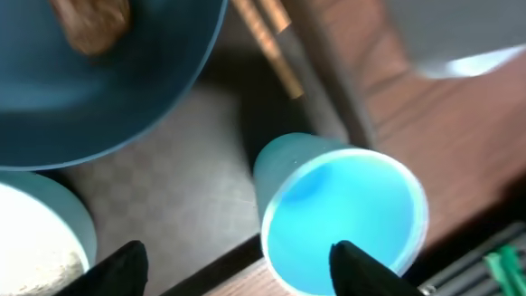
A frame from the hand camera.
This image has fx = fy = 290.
move to the dark blue dish at x=85, y=80 in tool frame	left 4 inches; up 1 inch; forward 4 inches
the white bowl at x=4, y=252 offset left or right of the fingertips	left 6 inches
fingertip approach offset of the chopsticks at x=265, y=34	5 inches
gripper tip distance to the small blue-inside cup at x=342, y=219	4 inches
required lateral move for the chopsticks at x=265, y=34	right
